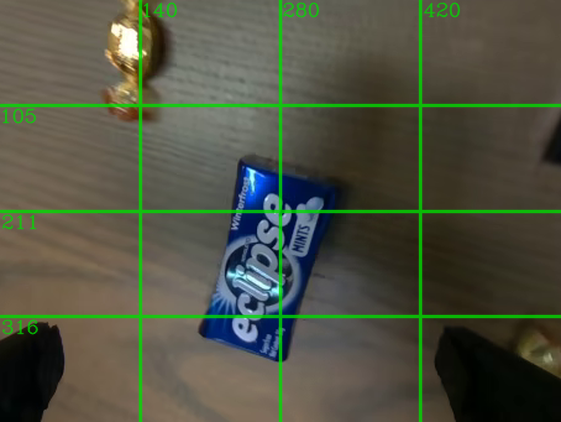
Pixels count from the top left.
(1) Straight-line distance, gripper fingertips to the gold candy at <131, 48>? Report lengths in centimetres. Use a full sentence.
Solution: The distance from the fingertips to the gold candy at <131, 48> is 11.3 centimetres.
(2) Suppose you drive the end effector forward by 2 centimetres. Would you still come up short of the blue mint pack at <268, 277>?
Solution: Yes.
